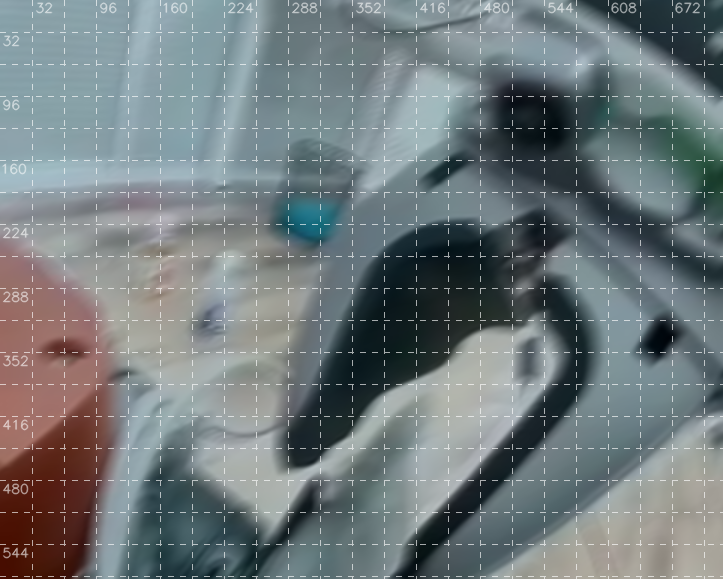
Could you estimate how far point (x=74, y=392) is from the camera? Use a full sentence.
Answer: Along the camera's viewing axis, point (x=74, y=392) is 87 millimetres out.
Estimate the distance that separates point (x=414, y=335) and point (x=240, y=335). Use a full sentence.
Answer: The Euclidean distance from point (x=414, y=335) to point (x=240, y=335) measures 755 millimetres.
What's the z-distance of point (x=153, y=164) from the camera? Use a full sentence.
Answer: From the viewpoint of this photo, point (x=153, y=164) is 1298 millimetres away.
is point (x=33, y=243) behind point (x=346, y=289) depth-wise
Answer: yes
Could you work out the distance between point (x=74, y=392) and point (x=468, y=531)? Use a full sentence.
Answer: Point (x=74, y=392) and point (x=468, y=531) are 109 millimetres apart.
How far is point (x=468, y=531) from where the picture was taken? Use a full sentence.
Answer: Point (x=468, y=531) has a depth from the camera of 91 millimetres.
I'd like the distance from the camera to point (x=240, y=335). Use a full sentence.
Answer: Point (x=240, y=335) lies at roughly 840 millimetres from the camera.
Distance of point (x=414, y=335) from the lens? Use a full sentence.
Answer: The image puts point (x=414, y=335) at a depth of 139 millimetres.
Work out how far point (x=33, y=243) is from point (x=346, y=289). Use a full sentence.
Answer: In the real scene, point (x=33, y=243) and point (x=346, y=289) are separated by 1014 millimetres, point to point.
